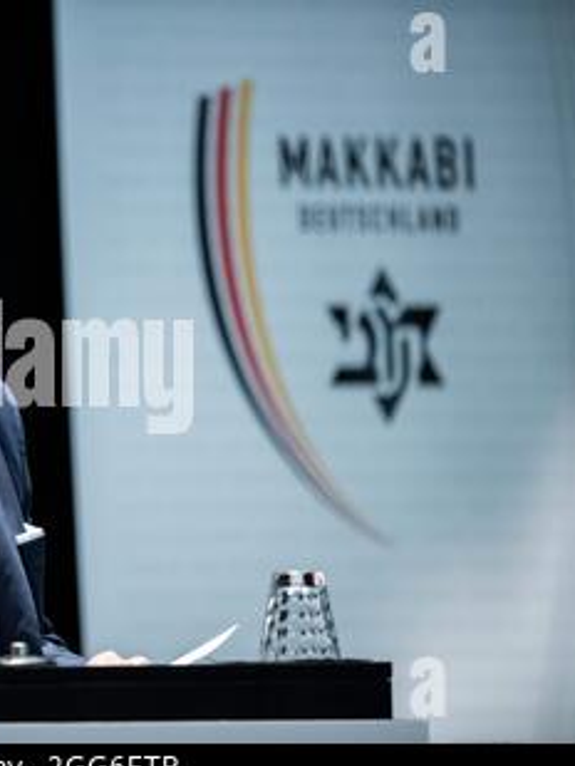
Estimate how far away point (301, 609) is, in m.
4.961
